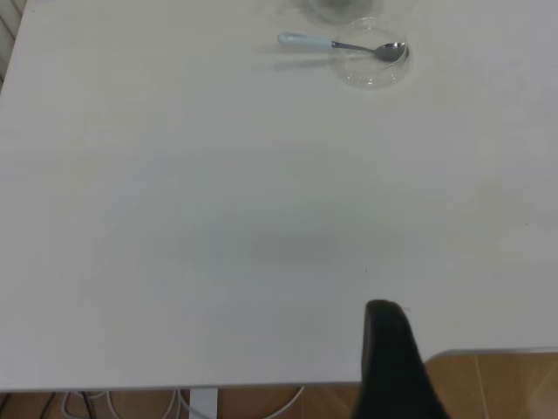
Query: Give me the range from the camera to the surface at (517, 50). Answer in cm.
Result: It's roughly 58.1 cm from the lens.
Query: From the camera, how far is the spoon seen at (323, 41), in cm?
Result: It's roughly 59.1 cm from the lens.
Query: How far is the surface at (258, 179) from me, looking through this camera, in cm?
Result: About 51.7 cm from the camera.
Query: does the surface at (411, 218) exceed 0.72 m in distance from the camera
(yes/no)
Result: no
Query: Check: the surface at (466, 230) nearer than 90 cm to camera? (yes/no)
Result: yes
